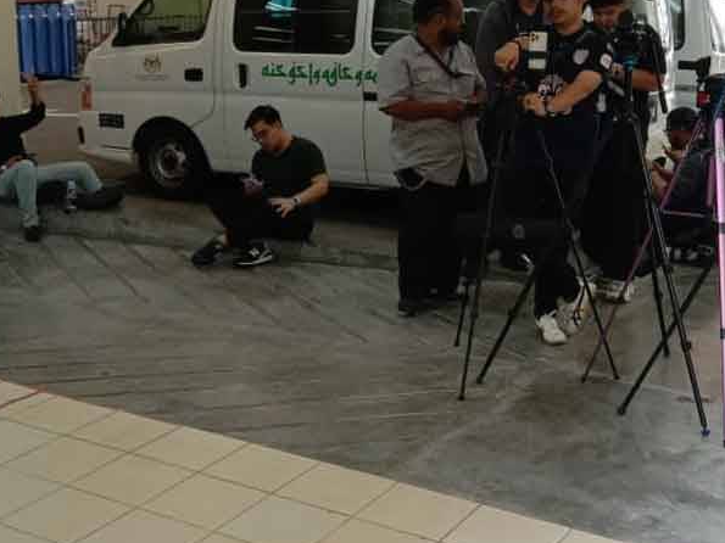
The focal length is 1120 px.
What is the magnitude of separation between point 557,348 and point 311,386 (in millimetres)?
1280

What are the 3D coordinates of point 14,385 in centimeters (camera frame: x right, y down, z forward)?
(-159, 52, 528)

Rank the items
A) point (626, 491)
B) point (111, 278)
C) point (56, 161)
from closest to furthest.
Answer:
point (626, 491)
point (111, 278)
point (56, 161)

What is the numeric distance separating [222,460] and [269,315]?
1915 millimetres

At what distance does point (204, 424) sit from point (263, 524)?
96 cm

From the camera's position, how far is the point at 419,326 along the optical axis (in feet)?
19.6

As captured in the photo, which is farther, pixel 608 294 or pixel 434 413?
pixel 608 294

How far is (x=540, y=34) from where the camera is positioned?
4.89 metres

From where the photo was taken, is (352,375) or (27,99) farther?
(27,99)

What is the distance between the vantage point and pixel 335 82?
764 cm

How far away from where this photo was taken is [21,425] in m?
4.82

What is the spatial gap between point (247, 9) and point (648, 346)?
13.2 feet

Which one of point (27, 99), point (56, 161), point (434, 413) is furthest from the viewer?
point (27, 99)

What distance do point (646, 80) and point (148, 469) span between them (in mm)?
2911

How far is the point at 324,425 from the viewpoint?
4740 mm

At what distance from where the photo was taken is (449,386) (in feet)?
16.8

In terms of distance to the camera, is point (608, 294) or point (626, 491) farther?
point (608, 294)

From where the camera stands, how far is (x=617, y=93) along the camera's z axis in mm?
5049

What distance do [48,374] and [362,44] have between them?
3265mm

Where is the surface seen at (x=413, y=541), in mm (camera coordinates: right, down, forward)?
(172, 898, 3769)

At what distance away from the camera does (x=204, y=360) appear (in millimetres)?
5560

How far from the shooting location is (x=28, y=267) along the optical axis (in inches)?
291

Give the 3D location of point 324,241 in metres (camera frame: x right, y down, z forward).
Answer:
(-0.24, -0.20, 7.37)
